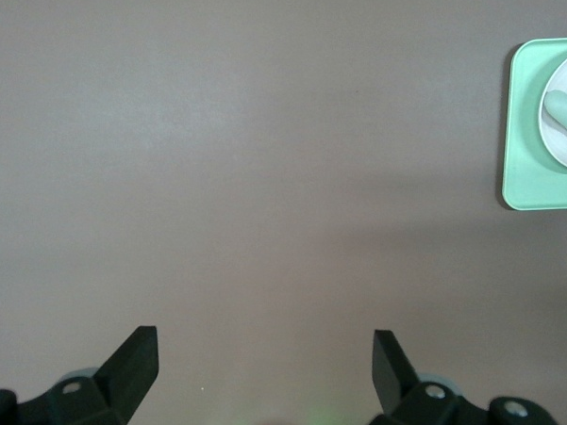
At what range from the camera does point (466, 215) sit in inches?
24.00

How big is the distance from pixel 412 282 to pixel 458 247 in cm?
9.8

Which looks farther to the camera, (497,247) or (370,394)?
(370,394)

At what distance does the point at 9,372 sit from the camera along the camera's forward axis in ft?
2.237

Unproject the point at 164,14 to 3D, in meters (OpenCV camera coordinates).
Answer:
(-0.184, -0.306, 0.563)

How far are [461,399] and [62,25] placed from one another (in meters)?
0.702

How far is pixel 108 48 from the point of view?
57.4 centimetres

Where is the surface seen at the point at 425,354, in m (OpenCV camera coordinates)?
(0.258, 0.258, 0.656)

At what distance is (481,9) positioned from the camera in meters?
0.552

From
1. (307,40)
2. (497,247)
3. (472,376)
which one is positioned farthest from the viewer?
(472,376)

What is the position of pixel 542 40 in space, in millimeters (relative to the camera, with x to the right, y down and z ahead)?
(398, -263, 550)

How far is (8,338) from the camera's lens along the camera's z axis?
0.669m

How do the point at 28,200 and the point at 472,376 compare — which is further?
the point at 472,376

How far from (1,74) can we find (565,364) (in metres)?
1.086

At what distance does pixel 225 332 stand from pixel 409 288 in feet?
1.099

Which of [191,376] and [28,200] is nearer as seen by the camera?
[28,200]

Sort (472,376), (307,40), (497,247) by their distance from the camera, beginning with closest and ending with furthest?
(307,40) < (497,247) < (472,376)

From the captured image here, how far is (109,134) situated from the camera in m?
0.599

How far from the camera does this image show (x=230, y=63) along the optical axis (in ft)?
1.884

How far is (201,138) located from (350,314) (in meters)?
0.396

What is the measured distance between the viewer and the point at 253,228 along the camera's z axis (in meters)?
0.621

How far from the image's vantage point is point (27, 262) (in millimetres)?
642

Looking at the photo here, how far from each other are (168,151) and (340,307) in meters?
0.397
